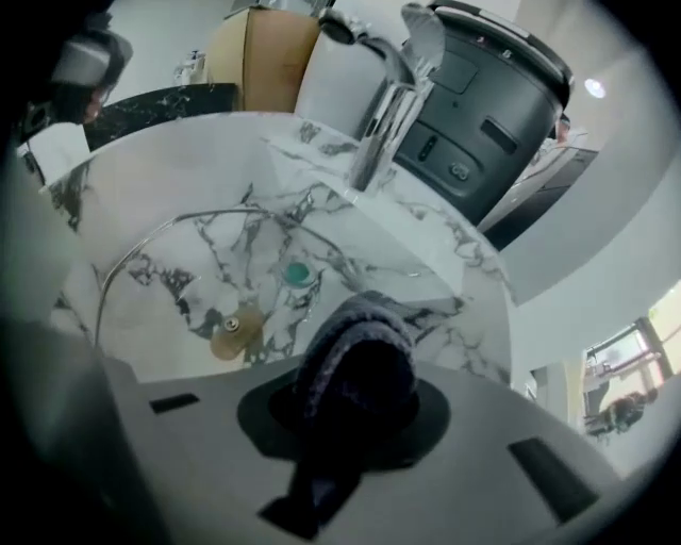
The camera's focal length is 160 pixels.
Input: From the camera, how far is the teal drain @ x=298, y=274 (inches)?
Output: roughly 9.7 in
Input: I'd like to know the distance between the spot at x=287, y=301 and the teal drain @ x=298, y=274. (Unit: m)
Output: roughly 0.050 m
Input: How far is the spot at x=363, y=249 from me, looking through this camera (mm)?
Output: roughly 199 mm
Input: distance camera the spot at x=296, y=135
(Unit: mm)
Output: roughly 245 mm
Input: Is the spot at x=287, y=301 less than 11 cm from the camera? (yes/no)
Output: no
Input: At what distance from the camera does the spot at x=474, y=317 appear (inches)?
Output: roughly 5.2 in
